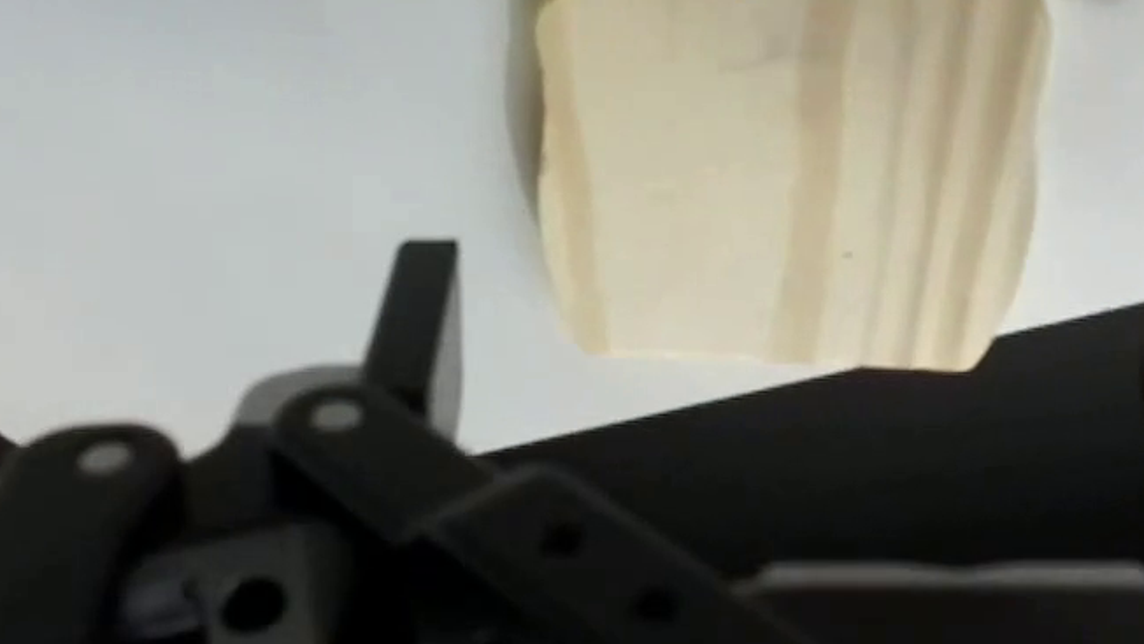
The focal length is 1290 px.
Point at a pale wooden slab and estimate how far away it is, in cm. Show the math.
Pixel: (786, 71)
Edge pixels: (545, 135), (1032, 149)
Size in pixels = √((1032 − 545)² + (149 − 135)²) = 487 px
Real size ≈ 6.4 cm
Distance from the camera = focal length × real size / size in pixels = 1290 × 6.4 / 487 = 17.0 cm
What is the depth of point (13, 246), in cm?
20.0
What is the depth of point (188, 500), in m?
0.11
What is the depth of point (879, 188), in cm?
17.4
